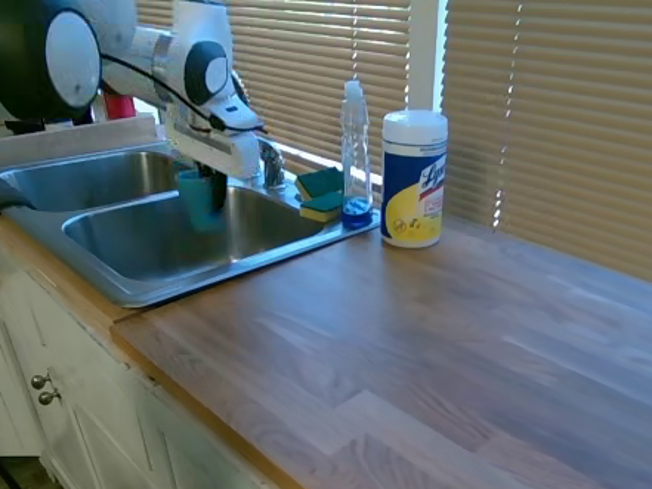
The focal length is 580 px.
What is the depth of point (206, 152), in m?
0.961
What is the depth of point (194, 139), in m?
0.964
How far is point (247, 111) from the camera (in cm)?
88.9
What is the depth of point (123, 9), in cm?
57.7
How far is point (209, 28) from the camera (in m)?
0.796
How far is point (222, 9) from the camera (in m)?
0.827
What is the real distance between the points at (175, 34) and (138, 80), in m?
0.083
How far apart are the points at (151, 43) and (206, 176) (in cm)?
26.9
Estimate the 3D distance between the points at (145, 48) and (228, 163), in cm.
21.3
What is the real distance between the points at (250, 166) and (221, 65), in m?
0.155
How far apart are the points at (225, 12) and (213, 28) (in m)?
0.048
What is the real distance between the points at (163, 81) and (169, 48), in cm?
4.5
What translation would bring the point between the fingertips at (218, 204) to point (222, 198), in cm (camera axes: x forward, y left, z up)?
-1.2, -1.1, 0.8
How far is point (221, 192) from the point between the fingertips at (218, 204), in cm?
3.1
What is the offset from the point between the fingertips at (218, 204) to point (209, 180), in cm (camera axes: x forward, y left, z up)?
-3.7, 0.6, 3.3
